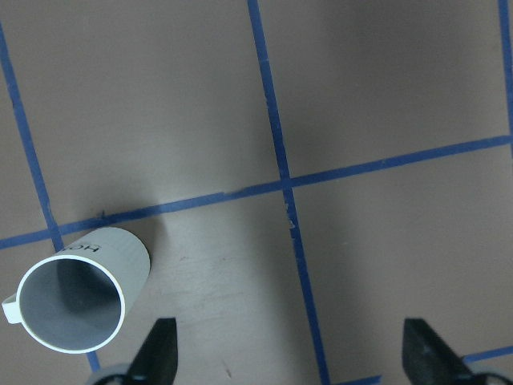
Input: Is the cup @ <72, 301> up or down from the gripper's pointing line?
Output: down
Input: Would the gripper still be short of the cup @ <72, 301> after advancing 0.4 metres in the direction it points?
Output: no
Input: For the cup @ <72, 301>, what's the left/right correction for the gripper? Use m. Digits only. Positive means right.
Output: -0.190
